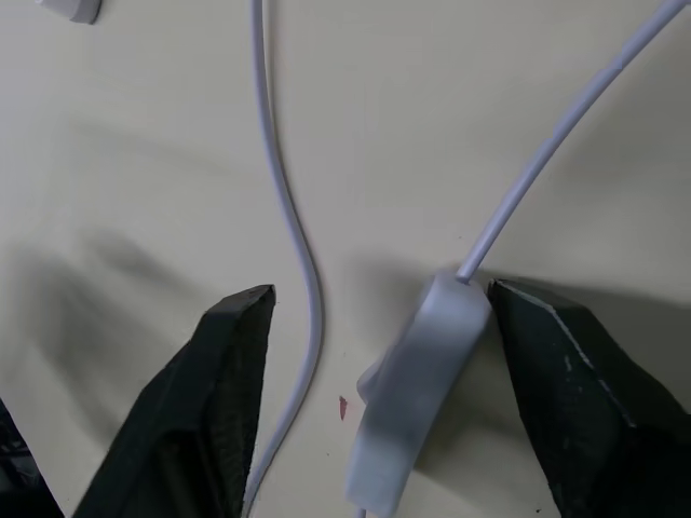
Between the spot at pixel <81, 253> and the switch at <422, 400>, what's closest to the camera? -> switch at <422, 400>
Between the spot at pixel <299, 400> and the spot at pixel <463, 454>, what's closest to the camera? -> spot at pixel <463, 454>
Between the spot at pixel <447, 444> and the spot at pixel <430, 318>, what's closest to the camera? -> spot at pixel <430, 318>
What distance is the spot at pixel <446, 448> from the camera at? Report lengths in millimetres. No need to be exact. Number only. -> 113
